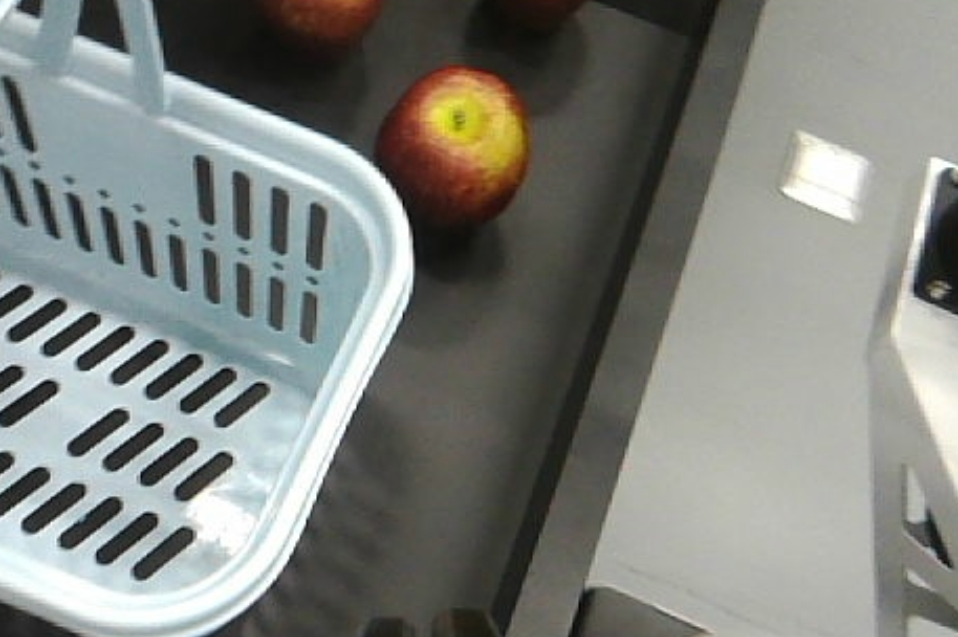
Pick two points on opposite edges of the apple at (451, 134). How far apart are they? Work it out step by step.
Physical size ≈ 7.4 cm
Edge pixels: (417, 80), (498, 209)
Apparent size = √((498 − 417)² + (209 − 80)²) = 152 px
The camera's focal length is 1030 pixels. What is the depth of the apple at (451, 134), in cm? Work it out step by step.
Depth = focal length × physical size ÷ apparent size = 1030 × 7.4 ÷ 152 = 50.1 cm
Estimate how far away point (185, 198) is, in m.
0.43
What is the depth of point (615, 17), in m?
0.65
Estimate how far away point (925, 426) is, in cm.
47.6
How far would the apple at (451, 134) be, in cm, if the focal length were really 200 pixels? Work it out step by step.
Depth = focal length × physical size ÷ apparent size = 200 × 7.4 ÷ 152 = 9.7 cm
